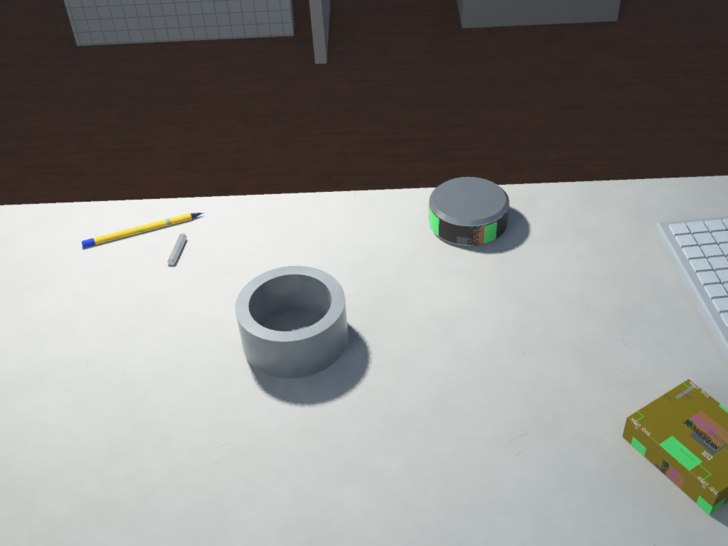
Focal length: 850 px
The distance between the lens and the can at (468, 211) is 88.7 cm.
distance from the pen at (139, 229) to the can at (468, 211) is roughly 36.0 cm
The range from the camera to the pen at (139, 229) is 93.8 cm.
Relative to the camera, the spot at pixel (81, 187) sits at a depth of 233.9 cm.
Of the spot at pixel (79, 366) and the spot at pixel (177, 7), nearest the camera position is the spot at pixel (79, 366).
